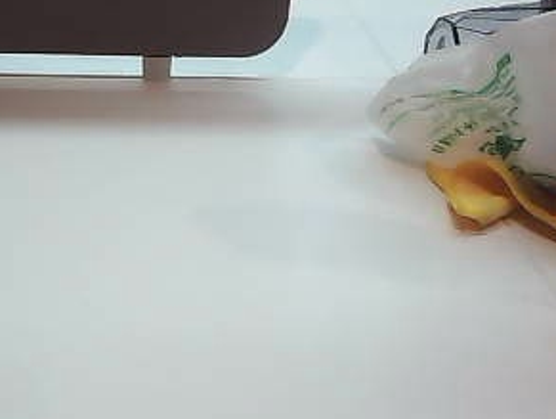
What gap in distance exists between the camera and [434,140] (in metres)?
0.551

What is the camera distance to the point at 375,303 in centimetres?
42.8

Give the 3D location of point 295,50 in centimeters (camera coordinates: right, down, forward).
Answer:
(1.4, -13.9, 78.0)

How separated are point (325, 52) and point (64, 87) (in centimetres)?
23.9

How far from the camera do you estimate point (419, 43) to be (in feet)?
2.671

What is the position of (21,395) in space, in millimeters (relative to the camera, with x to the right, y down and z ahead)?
(-104, 76, 343)

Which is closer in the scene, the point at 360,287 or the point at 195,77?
the point at 360,287

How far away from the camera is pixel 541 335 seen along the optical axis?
1.359 feet

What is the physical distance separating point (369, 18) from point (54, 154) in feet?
1.408

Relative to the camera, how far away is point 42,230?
1.529 feet

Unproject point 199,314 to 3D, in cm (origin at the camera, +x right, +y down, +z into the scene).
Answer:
(-3.7, 5.0, 40.7)

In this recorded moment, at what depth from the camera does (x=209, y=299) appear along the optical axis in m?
0.419

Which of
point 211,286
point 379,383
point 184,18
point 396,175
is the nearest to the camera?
point 379,383

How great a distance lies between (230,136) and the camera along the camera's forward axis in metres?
0.599

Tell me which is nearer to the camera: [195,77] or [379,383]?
[379,383]

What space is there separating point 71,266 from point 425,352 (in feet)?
0.581

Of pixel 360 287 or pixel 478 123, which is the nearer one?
pixel 360 287

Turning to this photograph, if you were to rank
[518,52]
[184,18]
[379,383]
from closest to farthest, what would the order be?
[379,383] → [518,52] → [184,18]

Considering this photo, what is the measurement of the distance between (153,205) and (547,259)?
21.5cm

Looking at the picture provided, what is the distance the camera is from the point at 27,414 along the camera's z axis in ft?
1.097

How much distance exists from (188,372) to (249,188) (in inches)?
7.23

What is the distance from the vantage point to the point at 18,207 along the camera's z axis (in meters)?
0.486

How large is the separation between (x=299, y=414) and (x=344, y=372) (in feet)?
0.118
